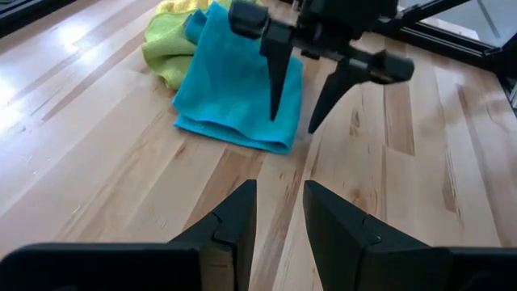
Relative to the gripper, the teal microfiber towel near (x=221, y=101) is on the left.
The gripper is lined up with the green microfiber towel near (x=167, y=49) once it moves 121 mm to the left and 60 mm up.
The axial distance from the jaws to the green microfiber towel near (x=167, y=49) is 233 mm.
